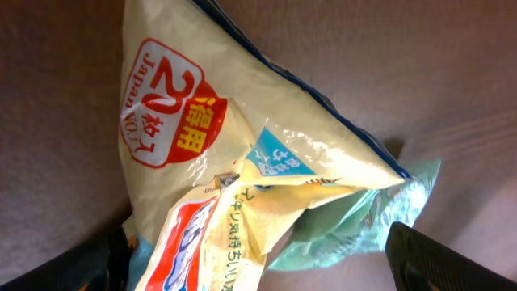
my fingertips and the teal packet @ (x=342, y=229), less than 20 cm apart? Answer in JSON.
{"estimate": true}

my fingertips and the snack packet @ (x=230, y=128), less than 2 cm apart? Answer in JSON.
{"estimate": false}

